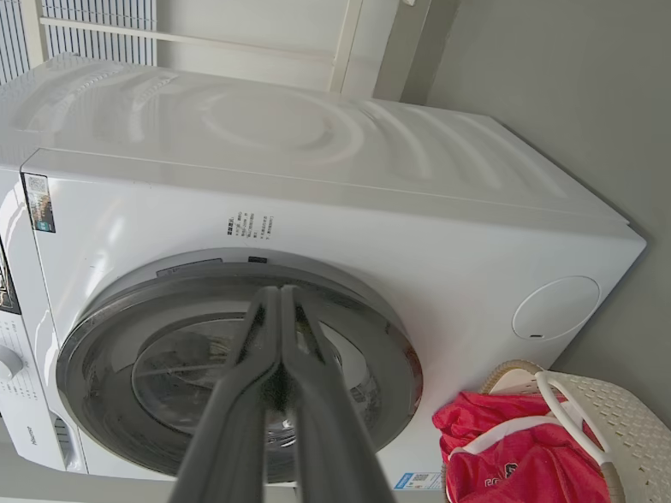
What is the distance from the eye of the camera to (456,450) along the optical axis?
56.3 centimetres

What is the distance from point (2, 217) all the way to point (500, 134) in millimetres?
735

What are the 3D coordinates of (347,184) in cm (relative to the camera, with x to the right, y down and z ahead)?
(1.3, -7.6, 48.1)

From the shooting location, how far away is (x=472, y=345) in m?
0.58

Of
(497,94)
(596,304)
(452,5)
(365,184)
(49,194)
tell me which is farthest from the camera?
(452,5)

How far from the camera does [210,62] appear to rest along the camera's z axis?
3.685ft

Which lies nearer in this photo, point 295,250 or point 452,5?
point 295,250

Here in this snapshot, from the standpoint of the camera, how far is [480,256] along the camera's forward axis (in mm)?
496

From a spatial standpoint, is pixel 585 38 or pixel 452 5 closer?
pixel 585 38

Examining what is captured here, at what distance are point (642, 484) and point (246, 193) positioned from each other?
45.1cm

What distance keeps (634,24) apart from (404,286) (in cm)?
44.2

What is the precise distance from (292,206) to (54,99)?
385mm

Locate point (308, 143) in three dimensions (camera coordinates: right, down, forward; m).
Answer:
(-0.036, -0.144, 0.556)

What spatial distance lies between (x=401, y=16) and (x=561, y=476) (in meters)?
1.07

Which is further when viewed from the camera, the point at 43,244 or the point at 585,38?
the point at 585,38

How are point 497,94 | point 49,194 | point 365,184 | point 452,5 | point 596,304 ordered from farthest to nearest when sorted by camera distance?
point 452,5
point 497,94
point 596,304
point 365,184
point 49,194

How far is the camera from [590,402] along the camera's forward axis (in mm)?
495

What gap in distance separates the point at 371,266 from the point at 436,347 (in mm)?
169

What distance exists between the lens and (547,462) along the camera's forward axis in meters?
0.51

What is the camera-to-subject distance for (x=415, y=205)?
0.47m

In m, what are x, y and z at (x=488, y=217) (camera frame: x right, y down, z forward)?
(0.162, -0.037, 0.486)

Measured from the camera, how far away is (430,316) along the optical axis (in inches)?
21.45

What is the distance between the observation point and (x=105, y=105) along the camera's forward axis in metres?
0.53
